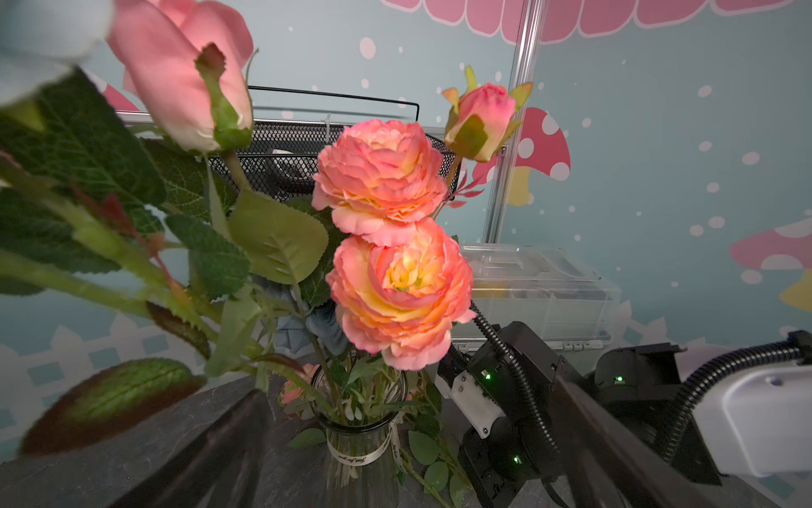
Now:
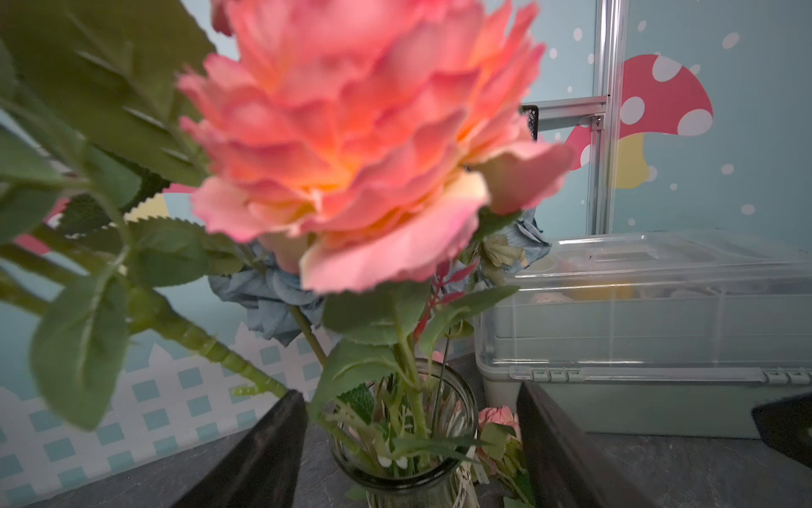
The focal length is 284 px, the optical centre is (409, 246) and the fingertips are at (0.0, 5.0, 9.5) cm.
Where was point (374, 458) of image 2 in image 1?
[342, 414]
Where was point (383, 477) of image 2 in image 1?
[346, 425]
